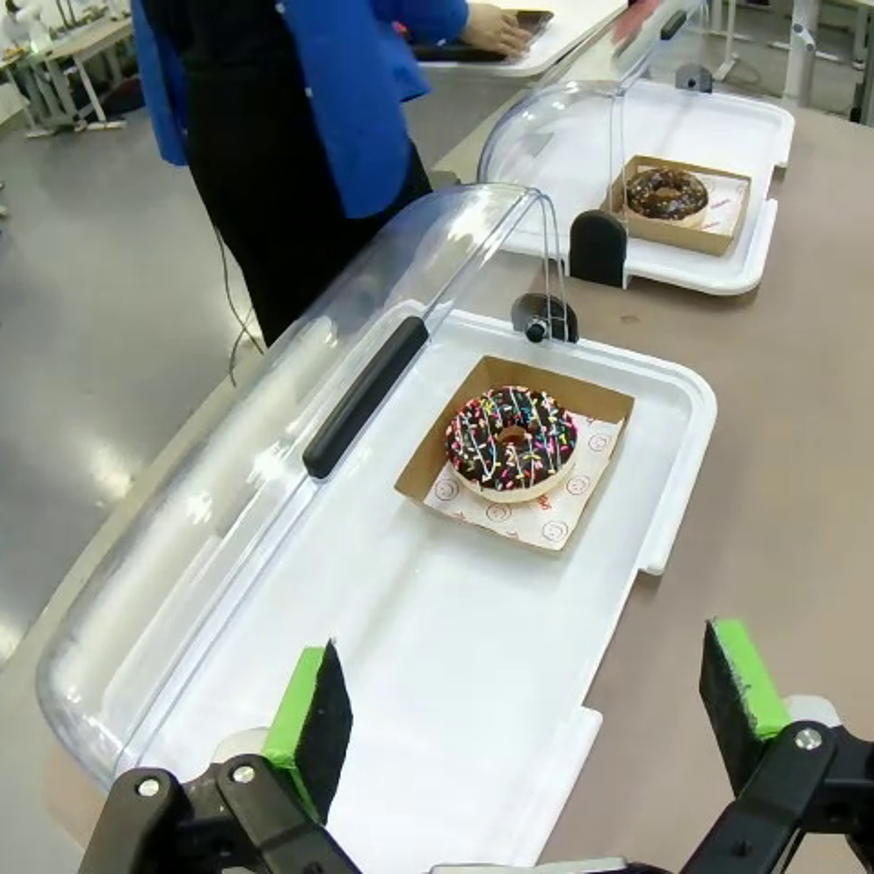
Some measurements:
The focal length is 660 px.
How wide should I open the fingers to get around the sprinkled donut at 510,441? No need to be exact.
0.09 m

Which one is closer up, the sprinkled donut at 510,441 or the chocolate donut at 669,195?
the sprinkled donut

